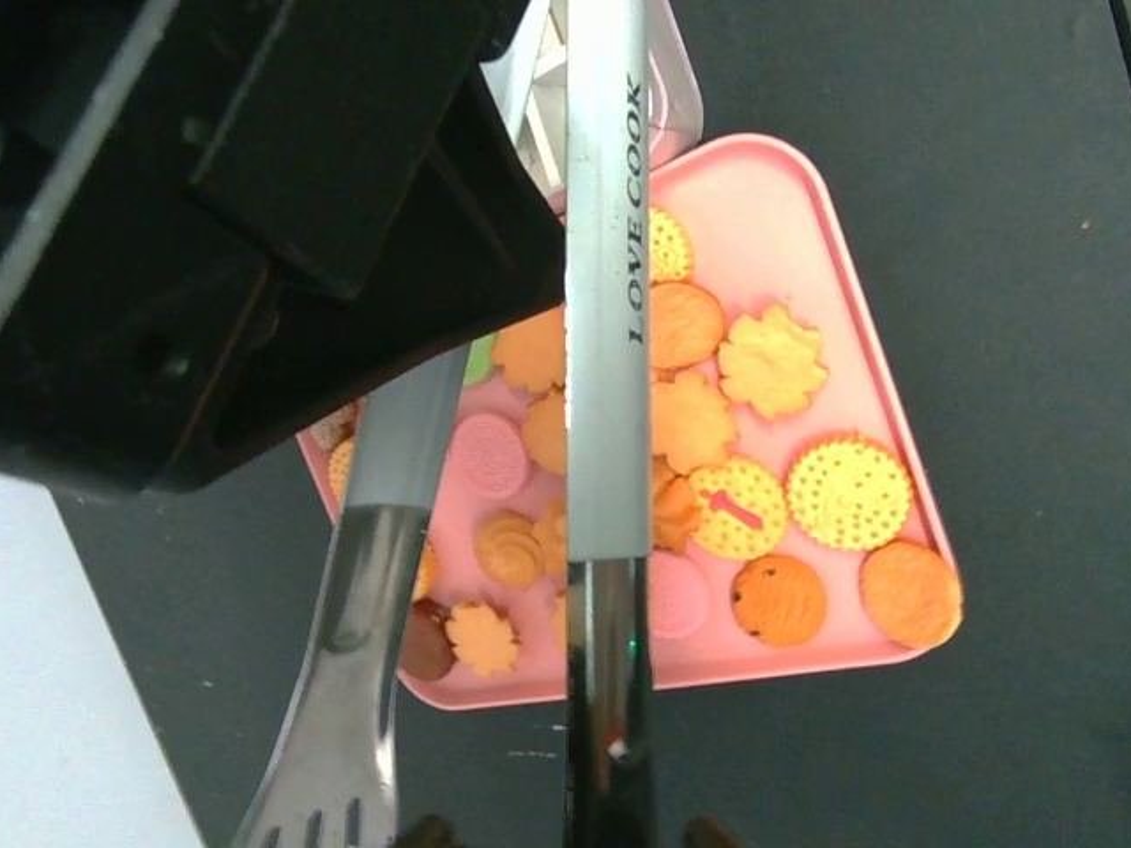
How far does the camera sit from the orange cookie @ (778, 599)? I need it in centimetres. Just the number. 33.2
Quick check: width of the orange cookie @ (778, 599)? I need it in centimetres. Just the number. 4.0
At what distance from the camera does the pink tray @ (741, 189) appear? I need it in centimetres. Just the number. 29.9
